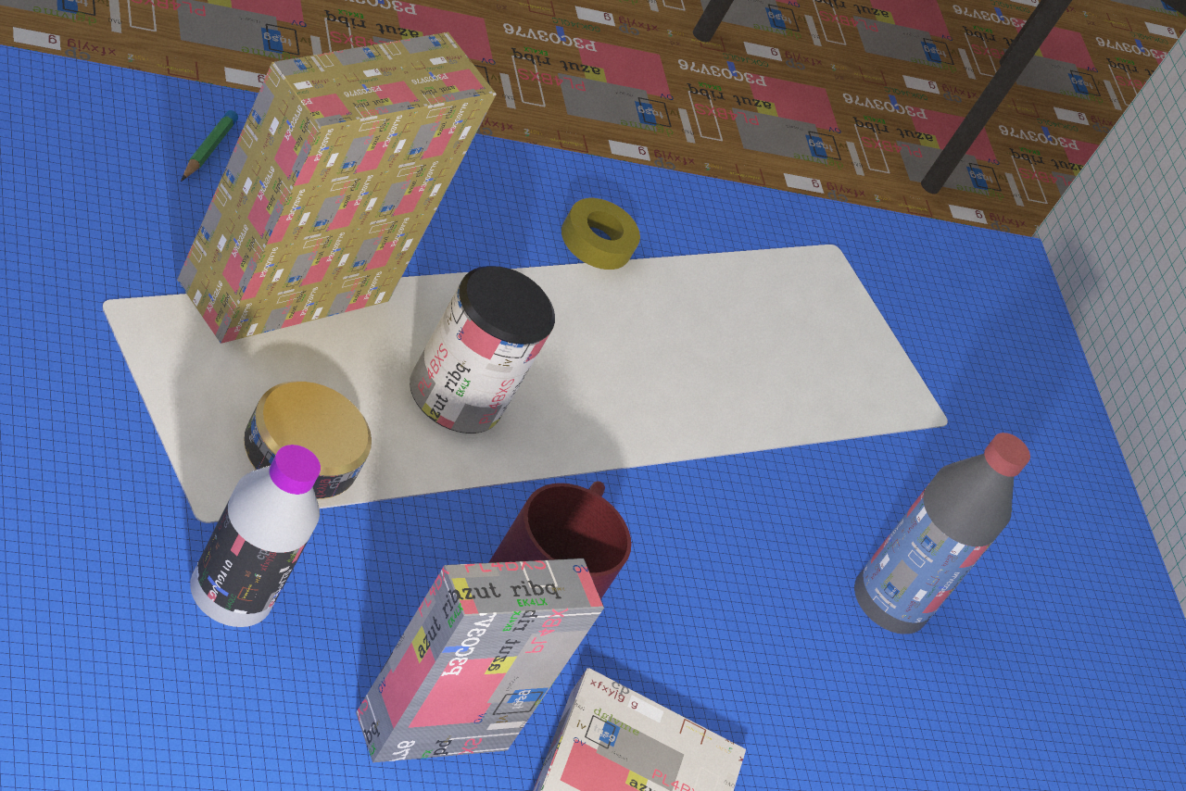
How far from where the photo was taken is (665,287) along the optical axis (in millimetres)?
2174

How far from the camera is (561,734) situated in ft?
5.881

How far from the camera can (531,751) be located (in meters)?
1.804

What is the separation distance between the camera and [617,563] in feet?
6.116

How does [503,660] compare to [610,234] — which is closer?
[503,660]

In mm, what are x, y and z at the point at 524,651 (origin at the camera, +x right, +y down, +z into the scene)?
(-43, 162, 1696)

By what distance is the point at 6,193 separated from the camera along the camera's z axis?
1947 millimetres

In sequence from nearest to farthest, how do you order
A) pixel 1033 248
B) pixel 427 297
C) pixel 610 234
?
pixel 427 297 → pixel 610 234 → pixel 1033 248

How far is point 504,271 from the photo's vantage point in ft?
6.356

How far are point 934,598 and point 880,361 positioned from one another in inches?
11.46

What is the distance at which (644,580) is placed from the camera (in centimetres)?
195.1

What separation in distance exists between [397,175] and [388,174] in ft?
0.034

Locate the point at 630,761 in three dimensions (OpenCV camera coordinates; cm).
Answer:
(2.5, 24.5, 179.4)

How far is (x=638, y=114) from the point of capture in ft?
11.655

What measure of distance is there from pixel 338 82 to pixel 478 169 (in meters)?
0.367

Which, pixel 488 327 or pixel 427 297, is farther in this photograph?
pixel 427 297

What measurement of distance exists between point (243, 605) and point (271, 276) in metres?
0.264
